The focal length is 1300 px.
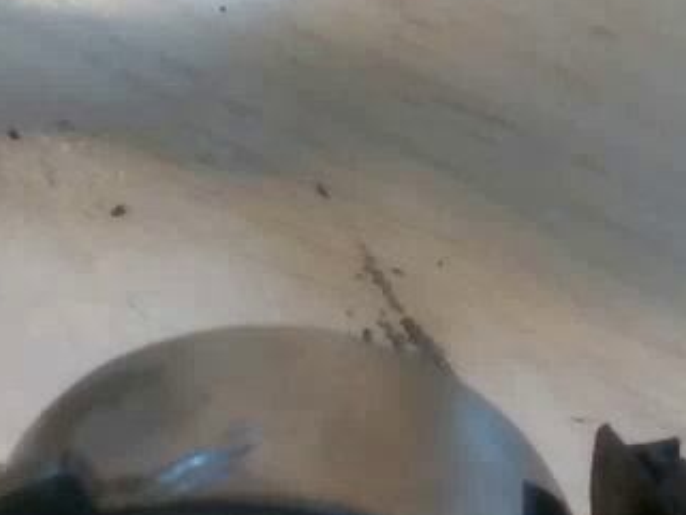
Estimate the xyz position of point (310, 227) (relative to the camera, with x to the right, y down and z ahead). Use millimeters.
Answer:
(-5, -5, 219)

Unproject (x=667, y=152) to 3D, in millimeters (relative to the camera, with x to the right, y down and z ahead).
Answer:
(50, -16, 208)

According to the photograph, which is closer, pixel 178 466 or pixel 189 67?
pixel 178 466

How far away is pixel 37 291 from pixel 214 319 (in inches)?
1.27

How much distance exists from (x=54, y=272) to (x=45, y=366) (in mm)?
19

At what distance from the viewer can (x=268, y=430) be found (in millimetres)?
111

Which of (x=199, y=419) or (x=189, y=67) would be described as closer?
(x=199, y=419)

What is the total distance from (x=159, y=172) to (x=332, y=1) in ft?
0.134

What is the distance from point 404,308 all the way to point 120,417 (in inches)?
4.31

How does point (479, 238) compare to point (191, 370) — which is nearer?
point (191, 370)

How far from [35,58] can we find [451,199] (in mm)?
72

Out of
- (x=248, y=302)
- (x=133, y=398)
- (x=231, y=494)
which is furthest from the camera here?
(x=248, y=302)

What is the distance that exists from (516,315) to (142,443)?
0.396ft

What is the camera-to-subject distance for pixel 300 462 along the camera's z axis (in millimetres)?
105

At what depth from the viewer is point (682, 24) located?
0.201 meters

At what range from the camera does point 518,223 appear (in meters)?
0.215

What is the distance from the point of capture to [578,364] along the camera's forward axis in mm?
223

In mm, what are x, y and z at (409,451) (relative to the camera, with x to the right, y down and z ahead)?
(6, 17, 113)

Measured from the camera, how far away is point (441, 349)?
22.5cm

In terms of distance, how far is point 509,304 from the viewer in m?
0.221

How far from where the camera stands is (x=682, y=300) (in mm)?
217

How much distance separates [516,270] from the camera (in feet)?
0.716

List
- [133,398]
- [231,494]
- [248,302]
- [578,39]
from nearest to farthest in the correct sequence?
[231,494]
[133,398]
[578,39]
[248,302]
